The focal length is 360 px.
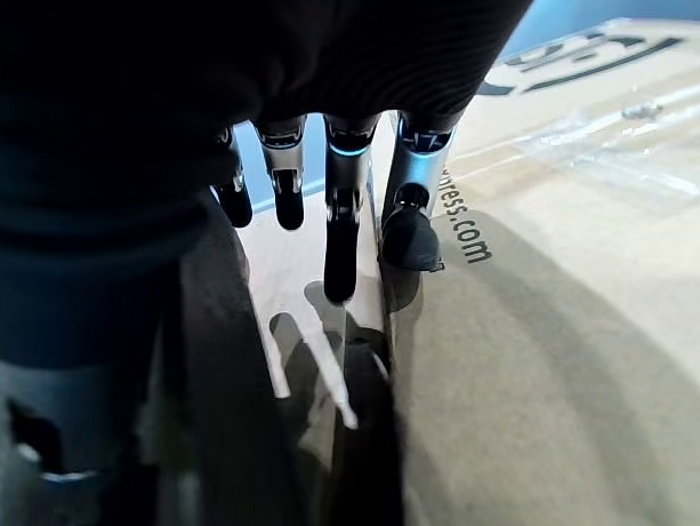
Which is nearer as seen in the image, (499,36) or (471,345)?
(499,36)

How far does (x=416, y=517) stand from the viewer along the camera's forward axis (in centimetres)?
7.9

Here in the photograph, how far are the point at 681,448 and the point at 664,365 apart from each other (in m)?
0.022

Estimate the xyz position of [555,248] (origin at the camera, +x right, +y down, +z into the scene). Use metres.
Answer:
(0.075, -0.005, 0.137)

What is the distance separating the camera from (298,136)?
13.6 centimetres

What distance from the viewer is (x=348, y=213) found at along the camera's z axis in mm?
129

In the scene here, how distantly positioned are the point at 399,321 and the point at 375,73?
8.0cm

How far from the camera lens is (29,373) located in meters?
0.054

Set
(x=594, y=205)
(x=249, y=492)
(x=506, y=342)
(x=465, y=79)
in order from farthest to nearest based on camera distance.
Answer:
(x=594, y=205), (x=506, y=342), (x=465, y=79), (x=249, y=492)

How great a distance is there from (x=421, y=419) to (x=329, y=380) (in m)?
0.036

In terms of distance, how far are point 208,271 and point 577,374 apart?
0.095 m

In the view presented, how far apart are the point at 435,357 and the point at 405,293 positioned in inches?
1.20

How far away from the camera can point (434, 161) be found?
0.390 ft

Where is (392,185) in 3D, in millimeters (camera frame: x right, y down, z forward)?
(15, -28, 132)

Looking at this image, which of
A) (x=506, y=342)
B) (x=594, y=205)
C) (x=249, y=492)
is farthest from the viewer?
(x=594, y=205)

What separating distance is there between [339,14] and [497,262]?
10.5 cm

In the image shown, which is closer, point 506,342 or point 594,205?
point 506,342

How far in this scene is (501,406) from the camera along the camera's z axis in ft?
0.311

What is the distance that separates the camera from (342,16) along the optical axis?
5.9cm

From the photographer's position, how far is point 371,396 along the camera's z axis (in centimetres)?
11.0

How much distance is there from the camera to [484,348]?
111 mm

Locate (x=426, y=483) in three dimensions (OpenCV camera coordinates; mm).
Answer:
(18, 52, 84)

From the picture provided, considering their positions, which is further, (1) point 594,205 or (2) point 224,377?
(1) point 594,205
